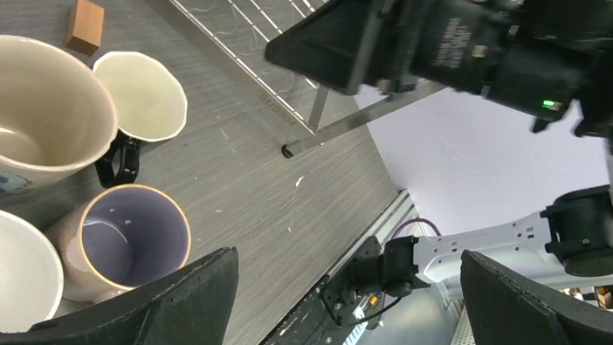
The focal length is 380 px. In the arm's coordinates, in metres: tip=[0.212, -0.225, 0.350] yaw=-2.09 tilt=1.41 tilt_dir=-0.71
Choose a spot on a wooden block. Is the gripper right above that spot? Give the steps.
Wooden block: at (88, 34)
Spot straight below the gripper: (67, 326)
Offset right in the picture ≈ -0.073 m (measured in the arm's xy plane; from this camera angle, the point appears right of the landing spot)
Offset up in the picture ≈ 0.285 m
Picture right, in the arm's axes = (cos(yaw), sin(yaw)) = (cos(-2.09), sin(-2.09)) = (-0.496, -0.868)
Picture up, in the arm's axes = (-sin(yaw), cos(yaw)) = (0.868, -0.496)
Move = offset right × picture right + offset up × picture up = -0.073 × (-0.496, -0.868) + 0.285 × (0.868, -0.496) = (0.284, -0.078) m
Target = tip + move = (0.212, -0.225) + (0.284, -0.078) = (0.496, -0.303) m
Length of the move = √(0.284² + (-0.078)²) = 0.295 m
Lined up (within 0.02 m)? 0.295 ≥ 0.02, so no
